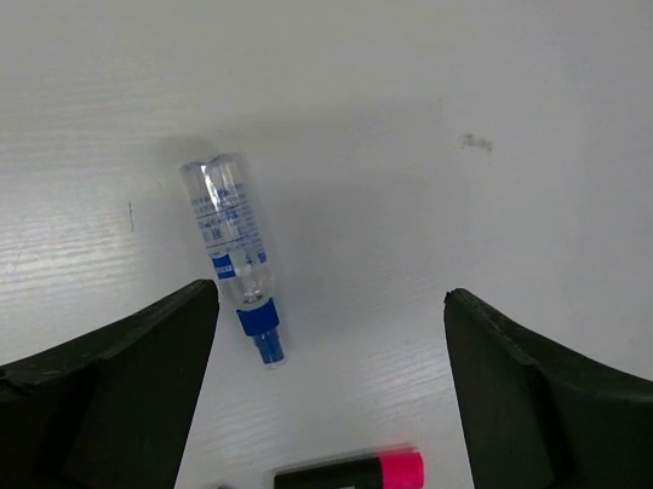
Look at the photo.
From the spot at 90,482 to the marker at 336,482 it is 26.7 cm.
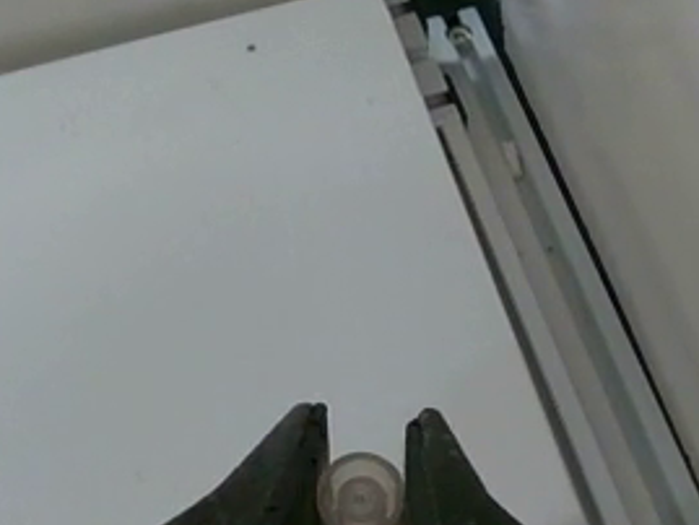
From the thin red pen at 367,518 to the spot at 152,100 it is 37.7 cm.
